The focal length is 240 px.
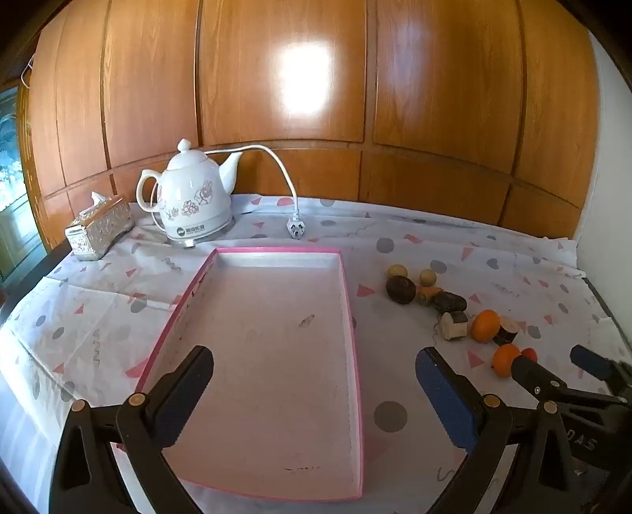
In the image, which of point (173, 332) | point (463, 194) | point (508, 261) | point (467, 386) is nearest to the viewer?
point (467, 386)

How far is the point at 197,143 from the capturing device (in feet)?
1.551

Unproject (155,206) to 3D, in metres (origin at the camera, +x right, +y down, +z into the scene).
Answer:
(-0.315, -0.137, 0.396)

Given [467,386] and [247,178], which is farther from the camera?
[247,178]

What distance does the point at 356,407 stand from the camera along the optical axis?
0.519ft

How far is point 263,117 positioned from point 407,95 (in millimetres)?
307

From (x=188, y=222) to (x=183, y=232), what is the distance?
0.024m

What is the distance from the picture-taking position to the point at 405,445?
0.154 meters

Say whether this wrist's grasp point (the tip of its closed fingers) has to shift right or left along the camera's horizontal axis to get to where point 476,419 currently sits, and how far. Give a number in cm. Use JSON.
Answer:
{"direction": "right", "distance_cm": 5.2}

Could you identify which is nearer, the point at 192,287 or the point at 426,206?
the point at 192,287

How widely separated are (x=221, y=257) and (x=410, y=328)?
281 millimetres

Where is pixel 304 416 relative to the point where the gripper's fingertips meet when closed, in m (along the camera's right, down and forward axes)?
(-0.007, 0.083, 0.047)

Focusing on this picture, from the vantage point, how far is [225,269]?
0.345m

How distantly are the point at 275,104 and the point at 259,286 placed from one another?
1.266ft

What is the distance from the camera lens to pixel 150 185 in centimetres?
53.6

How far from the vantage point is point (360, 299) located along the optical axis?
0.994ft

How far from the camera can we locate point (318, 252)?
13.47 inches

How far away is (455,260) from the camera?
386 mm

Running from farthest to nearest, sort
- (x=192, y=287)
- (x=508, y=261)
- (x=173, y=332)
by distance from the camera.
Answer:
(x=508, y=261) → (x=192, y=287) → (x=173, y=332)

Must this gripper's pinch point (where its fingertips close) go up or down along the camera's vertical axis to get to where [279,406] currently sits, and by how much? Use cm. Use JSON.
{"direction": "down", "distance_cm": 7.8}

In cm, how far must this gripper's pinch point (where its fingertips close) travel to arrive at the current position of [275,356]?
11.4

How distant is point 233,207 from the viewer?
521 millimetres

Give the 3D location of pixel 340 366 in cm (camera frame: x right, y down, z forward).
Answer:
(2.6, 8.7, 21.9)

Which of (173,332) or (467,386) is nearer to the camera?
(467,386)

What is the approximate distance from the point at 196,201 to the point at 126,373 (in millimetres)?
301

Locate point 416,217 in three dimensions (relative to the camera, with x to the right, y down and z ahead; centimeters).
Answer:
(23.6, -13.2, 50.8)

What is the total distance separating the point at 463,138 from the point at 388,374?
508mm
